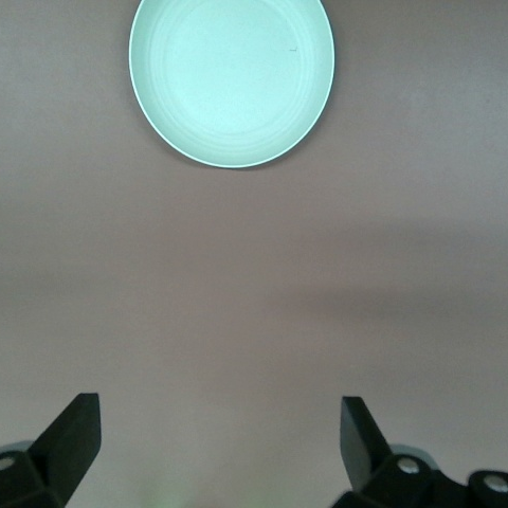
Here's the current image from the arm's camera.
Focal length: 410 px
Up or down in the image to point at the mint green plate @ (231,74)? up
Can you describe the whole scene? A round, mint green plate sits on a plain greyish-beige surface, partly cut off by the top of the photo. Two black gripper fingers reach in from the bottom corners. Nothing else is resting on the surface in view.
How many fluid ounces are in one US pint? 16 US fluid ounces
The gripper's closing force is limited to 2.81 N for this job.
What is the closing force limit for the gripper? The closing force limit is 2.81 N.
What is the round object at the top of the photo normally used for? Serving or holding food
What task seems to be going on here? The gripper is open over a surface with a dish on it, but the exact task isn't clear from this photo.
